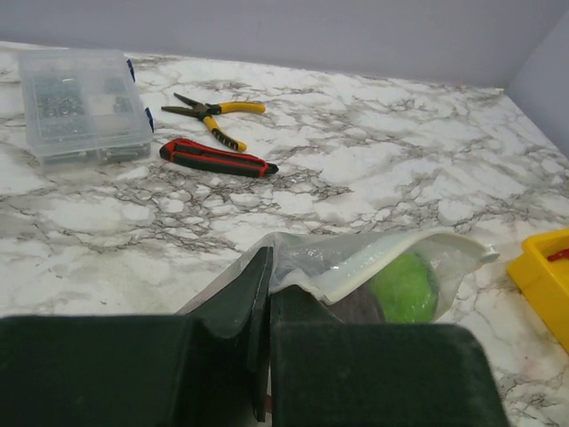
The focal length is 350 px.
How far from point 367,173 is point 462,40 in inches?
17.69

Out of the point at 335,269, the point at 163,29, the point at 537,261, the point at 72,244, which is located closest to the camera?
the point at 335,269

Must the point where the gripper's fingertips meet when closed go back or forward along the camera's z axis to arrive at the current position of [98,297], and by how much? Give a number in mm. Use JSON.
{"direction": "forward", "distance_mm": 195}

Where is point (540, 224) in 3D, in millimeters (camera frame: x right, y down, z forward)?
(427, 11, 581)

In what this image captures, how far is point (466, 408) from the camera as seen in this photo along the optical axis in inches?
1.09

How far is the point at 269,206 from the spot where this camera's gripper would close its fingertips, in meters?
0.320

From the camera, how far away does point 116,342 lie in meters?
0.031

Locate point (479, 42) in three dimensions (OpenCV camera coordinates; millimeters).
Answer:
(429, -390, 766)

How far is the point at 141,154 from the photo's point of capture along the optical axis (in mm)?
462

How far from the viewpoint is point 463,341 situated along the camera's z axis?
0.032m

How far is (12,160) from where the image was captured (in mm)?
416

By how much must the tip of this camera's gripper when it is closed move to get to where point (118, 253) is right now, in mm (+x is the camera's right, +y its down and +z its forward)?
(-177, 20, 228)

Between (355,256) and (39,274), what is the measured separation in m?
0.336

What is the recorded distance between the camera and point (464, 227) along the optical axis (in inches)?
20.94

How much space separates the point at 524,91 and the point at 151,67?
862mm

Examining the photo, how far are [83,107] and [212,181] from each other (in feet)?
0.631

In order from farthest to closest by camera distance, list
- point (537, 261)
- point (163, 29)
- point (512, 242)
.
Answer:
point (163, 29) → point (512, 242) → point (537, 261)

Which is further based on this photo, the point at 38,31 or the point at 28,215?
the point at 38,31

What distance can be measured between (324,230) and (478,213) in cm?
27.9

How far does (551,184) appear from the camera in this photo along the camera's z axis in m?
0.664

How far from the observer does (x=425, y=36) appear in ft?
2.378

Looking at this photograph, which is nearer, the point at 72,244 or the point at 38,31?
the point at 72,244

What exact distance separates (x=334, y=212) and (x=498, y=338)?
0.844ft

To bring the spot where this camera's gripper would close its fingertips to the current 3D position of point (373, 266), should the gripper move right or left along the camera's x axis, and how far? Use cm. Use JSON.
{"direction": "right", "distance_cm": 4.6}

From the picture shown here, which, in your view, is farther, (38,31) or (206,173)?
(38,31)

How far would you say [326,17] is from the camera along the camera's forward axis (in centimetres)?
64.5

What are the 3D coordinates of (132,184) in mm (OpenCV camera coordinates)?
(-194, -42, 437)
